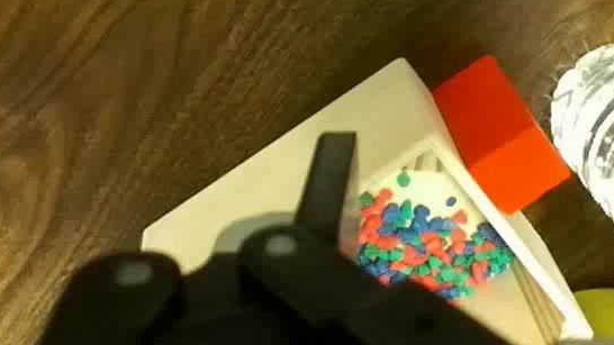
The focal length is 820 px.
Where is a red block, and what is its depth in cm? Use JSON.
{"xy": [500, 134], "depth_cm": 30.1}
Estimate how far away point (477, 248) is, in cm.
38.6
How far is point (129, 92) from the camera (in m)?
0.319
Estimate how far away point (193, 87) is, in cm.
32.4
